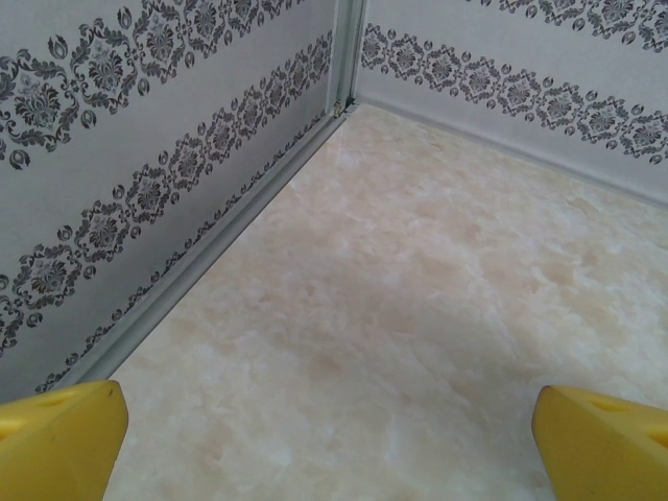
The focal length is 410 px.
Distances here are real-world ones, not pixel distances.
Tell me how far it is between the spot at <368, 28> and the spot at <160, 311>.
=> 52.3 cm
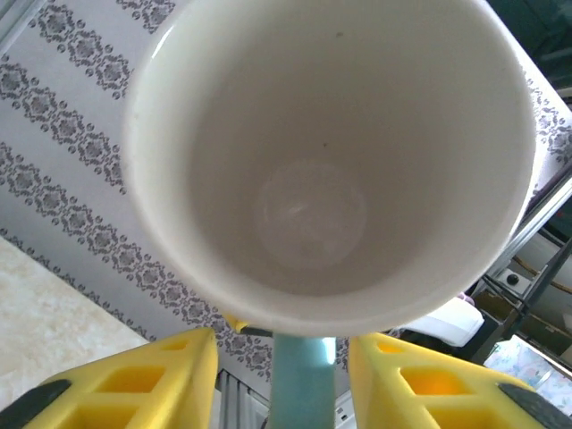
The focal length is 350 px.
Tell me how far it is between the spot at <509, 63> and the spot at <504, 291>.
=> 79.8 cm
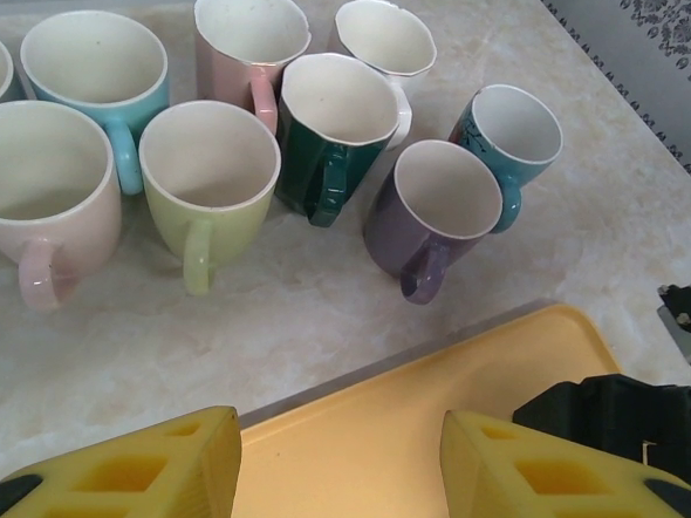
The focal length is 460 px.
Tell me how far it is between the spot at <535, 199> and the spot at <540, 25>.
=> 32.2 cm
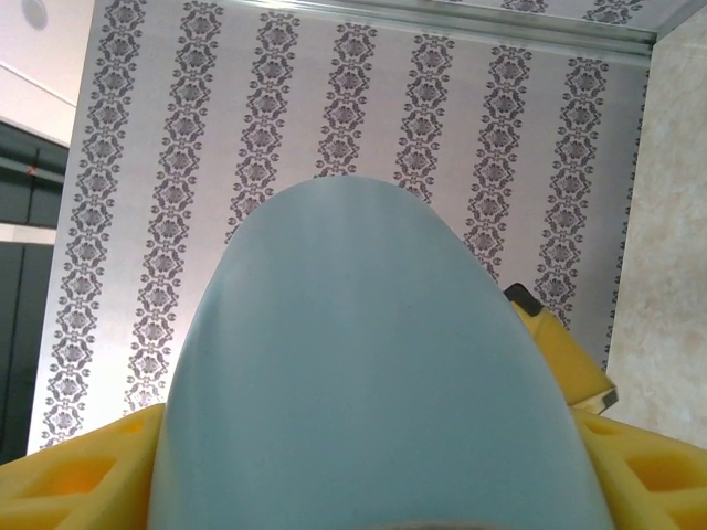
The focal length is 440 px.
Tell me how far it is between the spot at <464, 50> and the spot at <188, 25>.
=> 47.9 cm
